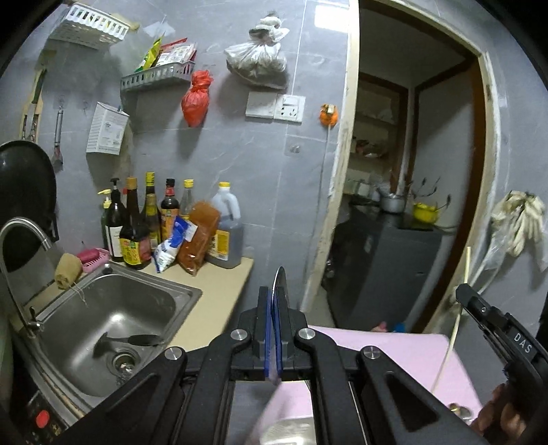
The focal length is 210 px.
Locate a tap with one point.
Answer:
(23, 220)

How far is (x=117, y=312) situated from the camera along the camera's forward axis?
19.55 inches

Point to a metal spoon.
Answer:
(279, 279)

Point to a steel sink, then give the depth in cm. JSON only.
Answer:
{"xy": [102, 322], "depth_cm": 43.9}

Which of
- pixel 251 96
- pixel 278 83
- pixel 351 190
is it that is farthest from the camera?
pixel 351 190

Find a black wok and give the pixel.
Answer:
(24,198)

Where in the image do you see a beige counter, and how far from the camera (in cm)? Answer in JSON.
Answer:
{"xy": [219, 291], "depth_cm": 52.6}

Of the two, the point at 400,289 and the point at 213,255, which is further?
the point at 400,289

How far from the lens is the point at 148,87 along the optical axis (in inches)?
19.68

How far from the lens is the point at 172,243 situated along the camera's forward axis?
1.877 ft

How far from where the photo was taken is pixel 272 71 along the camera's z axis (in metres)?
0.44

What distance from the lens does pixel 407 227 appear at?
101.5 cm

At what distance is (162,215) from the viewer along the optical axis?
24.87 inches

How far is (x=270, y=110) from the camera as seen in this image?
541 millimetres

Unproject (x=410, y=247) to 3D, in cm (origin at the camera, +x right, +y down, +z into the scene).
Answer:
(79.0, 5.2, 101.0)

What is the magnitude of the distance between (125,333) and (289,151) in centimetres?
72.6

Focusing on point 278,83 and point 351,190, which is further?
point 351,190

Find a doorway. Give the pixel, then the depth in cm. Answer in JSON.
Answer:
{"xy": [404, 191], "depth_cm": 159.4}

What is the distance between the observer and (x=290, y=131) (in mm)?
566

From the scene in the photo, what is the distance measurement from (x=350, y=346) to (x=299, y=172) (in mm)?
492

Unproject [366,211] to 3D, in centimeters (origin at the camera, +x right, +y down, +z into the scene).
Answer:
(63.0, -17.9, 128.6)

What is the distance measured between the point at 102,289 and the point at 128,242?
0.18m

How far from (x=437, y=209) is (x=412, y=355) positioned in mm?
1082
